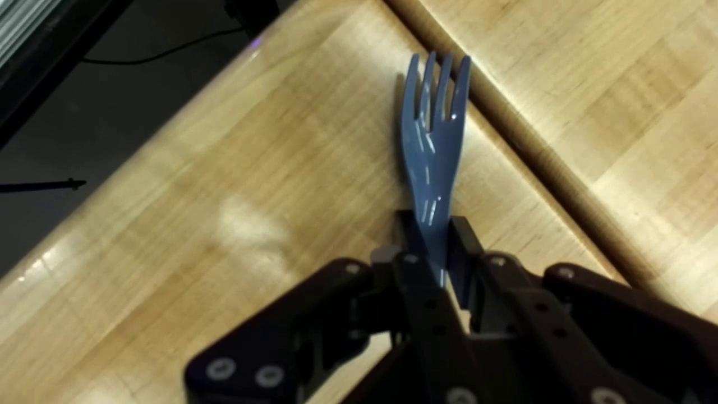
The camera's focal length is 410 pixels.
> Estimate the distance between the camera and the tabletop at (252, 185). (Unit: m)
0.169 m
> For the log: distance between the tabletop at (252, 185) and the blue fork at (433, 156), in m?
0.074 m
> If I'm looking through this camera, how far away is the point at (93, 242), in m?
0.167 m
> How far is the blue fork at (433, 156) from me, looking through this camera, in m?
0.162 m
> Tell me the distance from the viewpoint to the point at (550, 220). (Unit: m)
0.177 m
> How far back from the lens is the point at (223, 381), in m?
0.080 m
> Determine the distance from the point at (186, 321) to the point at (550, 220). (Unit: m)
0.160 m
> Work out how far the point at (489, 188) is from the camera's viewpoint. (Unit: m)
0.174 m
